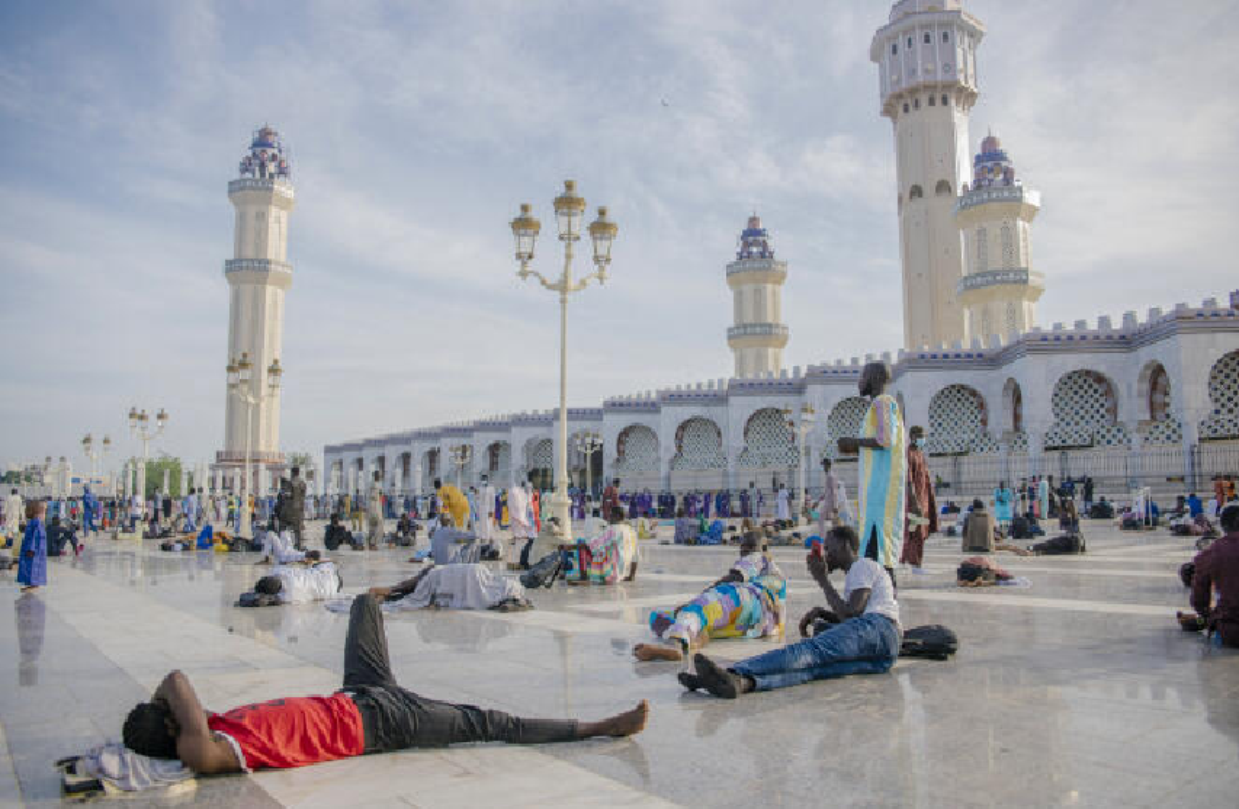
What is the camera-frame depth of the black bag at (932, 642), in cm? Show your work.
Edge pixels: (902, 639), (958, 644)
Actual size across the line of sight: about 28.0 cm
Size in the image = sqrt((958 - 902)^2 + (644 - 639)^2) = 56 px
Focal length: about 850 px
Depth = focal length * actual size / size in the image = 850 * 28.0 / 56 = 425.0 cm
